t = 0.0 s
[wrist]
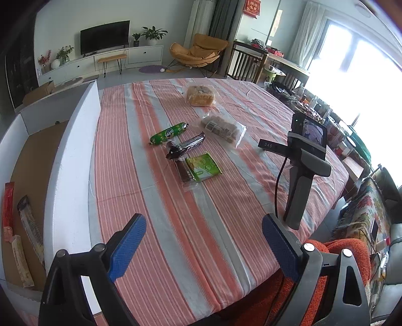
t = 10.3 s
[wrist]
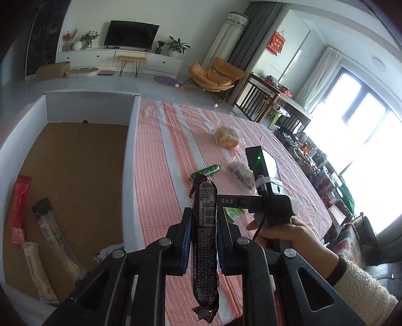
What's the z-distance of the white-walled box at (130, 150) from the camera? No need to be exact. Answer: approximately 218 millimeters
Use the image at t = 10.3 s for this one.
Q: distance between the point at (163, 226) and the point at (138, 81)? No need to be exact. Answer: approximately 2307 millimeters
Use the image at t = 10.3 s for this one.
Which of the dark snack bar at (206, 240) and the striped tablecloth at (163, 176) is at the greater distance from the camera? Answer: the striped tablecloth
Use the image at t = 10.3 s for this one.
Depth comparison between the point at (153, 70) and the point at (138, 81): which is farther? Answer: the point at (153, 70)
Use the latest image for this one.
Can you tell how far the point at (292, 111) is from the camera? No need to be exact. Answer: approximately 2774 millimeters
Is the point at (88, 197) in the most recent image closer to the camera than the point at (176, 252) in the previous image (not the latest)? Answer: no
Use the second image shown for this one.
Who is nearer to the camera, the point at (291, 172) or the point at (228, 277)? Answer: the point at (228, 277)
